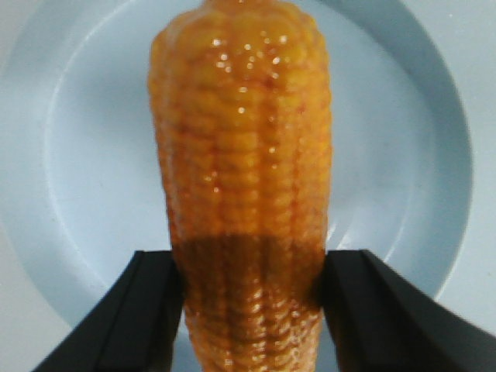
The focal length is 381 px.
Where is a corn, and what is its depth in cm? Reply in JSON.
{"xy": [236, 155], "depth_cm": 8.4}
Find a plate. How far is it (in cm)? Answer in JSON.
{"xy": [403, 155], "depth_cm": 14.6}
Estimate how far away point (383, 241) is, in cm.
15.6
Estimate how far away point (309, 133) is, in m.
0.088
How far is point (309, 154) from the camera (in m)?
0.090
